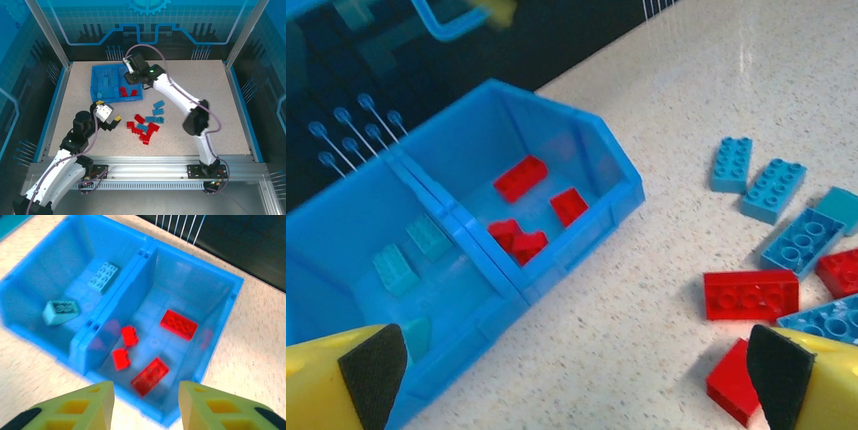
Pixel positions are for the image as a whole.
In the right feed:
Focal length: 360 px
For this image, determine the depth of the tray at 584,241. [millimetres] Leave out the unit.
328

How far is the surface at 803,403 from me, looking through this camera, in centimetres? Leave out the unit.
7.2

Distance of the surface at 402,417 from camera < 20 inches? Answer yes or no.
Yes

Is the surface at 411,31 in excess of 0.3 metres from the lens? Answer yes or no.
Yes

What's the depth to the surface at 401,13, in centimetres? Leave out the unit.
48.2

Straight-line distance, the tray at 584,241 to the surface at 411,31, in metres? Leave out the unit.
0.406

